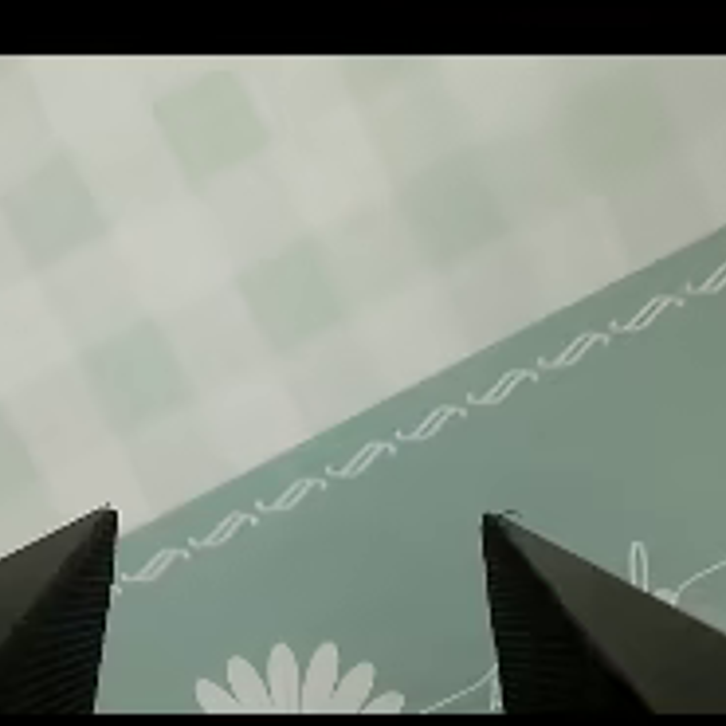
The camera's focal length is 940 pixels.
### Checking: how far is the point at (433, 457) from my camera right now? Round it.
0.42 metres

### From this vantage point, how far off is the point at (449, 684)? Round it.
0.43 metres

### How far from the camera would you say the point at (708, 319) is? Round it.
0.42 metres

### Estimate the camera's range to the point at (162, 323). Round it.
0.41 metres

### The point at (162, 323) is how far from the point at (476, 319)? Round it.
0.14 metres

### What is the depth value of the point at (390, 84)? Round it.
0.41 metres

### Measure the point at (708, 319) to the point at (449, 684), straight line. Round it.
0.20 metres

